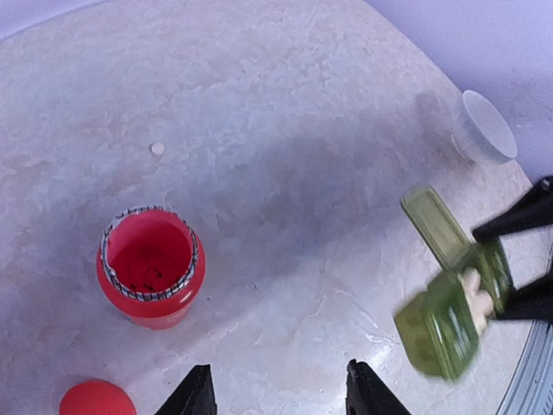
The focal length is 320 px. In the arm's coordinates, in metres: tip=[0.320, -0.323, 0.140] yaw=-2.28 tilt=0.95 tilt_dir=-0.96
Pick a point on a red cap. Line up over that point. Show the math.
Red cap: at (96, 409)
Going straight down, the gripper lands at: (219, 371)
Gap right in the picture ≈ -0.082 m
Gap up in the picture ≈ -0.031 m
Picture right, in the arm's axes = (cos(yaw), sin(yaw)) = (cos(-2.28), sin(-2.28)) = (-0.651, -0.759)
Picture up, in the arm's axes = (-sin(yaw), cos(yaw)) = (0.759, -0.651)
Move = gap right × picture right + gap up × picture up = -0.082 × (-0.651, -0.759) + (-0.031) × (0.759, -0.651) = (0.030, 0.082) m
Goal = tip + move = (0.320, -0.323) + (0.030, 0.082) = (0.350, -0.241) m
Distance to move = √(0.030² + 0.082²) = 0.087 m
Lined up already (within 0.02 m)? 0.087 ≥ 0.02, so no
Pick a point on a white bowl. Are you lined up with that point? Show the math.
White bowl: at (482, 136)
Going straight down, the gripper lands at: (219, 371)
Gap right in the picture ≈ 0.305 m
Gap up in the picture ≈ 0.246 m
Picture right, in the arm's axes = (cos(yaw), sin(yaw)) = (cos(-2.28), sin(-2.28)) = (-0.651, -0.759)
Picture up, in the arm's axes = (-sin(yaw), cos(yaw)) = (0.759, -0.651)
Move = gap right × picture right + gap up × picture up = 0.305 × (-0.651, -0.759) + 0.246 × (0.759, -0.651) = (-0.012, -0.392) m
Goal = tip + move = (0.320, -0.323) + (-0.012, -0.392) = (0.308, -0.715) m
Distance to move = √((-0.012)² + (-0.392)²) = 0.392 m
Lined up (within 0.02 m)? 0.392 ≥ 0.02, so no
